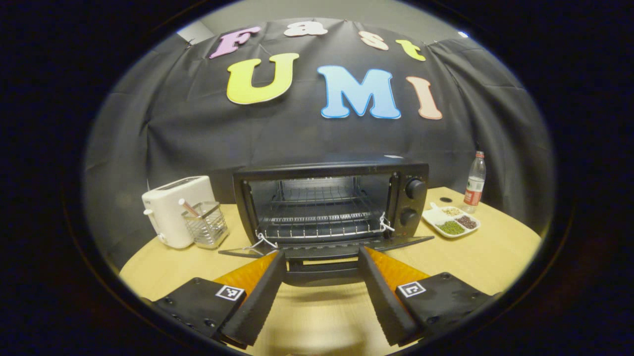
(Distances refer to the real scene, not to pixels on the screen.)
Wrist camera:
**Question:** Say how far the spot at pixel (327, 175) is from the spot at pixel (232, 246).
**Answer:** 33.2 centimeters

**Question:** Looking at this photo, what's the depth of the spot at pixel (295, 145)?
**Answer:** 64.3 centimeters

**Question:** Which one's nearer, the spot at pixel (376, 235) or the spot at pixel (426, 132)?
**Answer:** the spot at pixel (376, 235)

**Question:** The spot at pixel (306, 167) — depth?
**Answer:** 25.6 centimeters

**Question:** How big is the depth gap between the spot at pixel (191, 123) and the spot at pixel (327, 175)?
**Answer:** 27.3 centimeters

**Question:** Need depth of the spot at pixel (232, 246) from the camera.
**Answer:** 34.5 centimeters

